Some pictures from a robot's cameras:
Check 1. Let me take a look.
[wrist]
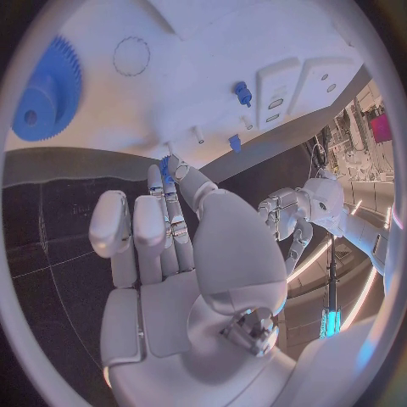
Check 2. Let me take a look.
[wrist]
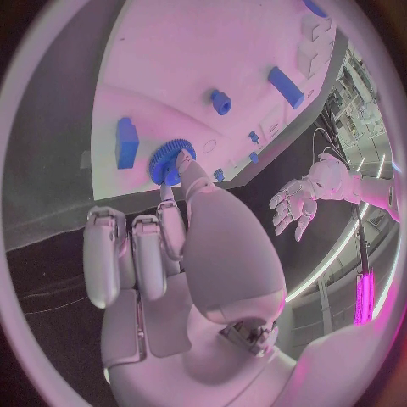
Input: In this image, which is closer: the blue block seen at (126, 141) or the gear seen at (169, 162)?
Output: The blue block
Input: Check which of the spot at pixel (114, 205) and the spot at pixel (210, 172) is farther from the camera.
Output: The spot at pixel (210, 172)
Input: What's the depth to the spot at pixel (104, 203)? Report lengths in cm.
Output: 12.6 centimeters
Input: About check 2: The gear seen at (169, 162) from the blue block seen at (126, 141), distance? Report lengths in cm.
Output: 6.2 centimeters
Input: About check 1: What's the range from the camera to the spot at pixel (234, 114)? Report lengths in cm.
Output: 13.5 centimeters
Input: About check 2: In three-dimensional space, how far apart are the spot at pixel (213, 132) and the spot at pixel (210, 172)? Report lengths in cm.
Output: 10.4 centimeters
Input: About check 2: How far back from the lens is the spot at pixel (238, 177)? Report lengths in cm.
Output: 44.9 centimeters
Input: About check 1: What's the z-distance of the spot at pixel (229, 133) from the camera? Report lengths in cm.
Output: 18.4 centimeters
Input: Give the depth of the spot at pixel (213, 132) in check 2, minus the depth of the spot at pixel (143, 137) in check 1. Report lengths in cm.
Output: 2.2 centimeters
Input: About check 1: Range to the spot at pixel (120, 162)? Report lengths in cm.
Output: 13.5 centimeters
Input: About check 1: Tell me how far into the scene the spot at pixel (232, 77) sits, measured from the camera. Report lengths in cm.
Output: 8.0 centimeters
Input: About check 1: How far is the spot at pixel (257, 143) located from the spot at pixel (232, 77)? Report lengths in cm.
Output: 24.1 centimeters
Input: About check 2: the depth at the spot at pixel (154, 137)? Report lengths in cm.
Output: 9.5 centimeters
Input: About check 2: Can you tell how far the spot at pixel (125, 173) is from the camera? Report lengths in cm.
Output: 10.9 centimeters
